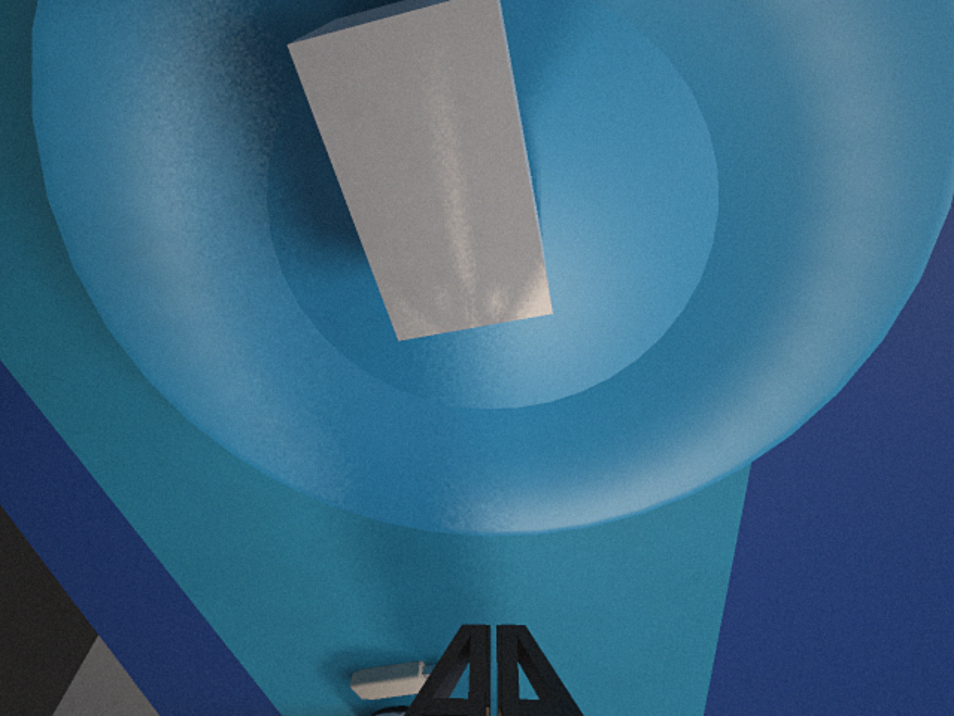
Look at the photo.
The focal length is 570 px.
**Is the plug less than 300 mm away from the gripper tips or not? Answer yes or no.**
yes

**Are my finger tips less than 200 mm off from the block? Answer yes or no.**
yes

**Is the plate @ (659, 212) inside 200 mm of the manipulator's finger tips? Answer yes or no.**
yes

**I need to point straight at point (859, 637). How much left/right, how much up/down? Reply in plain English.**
For the TCP to aim directly at point (859, 637), the required in-plane correction is 174 mm right and 138 mm down.

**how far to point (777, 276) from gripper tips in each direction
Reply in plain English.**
In gripper coordinates, the offset from the fingertips to point (777, 276) is 73 mm right, 49 mm up and 70 mm forward.

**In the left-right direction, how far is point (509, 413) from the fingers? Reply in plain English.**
The lateral shift required before the jaws line up with point (509, 413) is 5 mm right.

